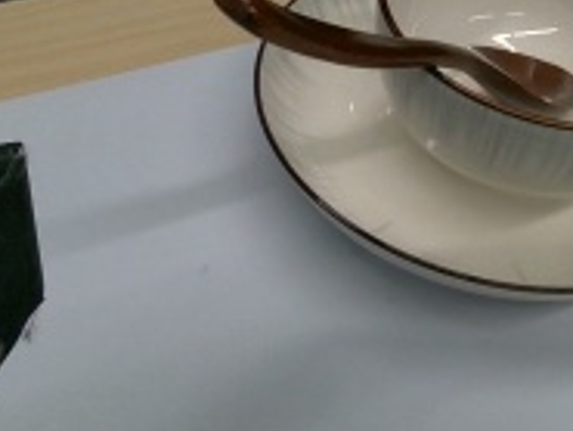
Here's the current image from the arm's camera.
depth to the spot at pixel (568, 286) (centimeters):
21.0
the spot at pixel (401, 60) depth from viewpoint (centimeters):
17.3
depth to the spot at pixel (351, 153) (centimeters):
25.4
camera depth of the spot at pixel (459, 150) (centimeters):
20.4
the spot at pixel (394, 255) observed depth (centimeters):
20.1
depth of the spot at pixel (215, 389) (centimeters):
20.7
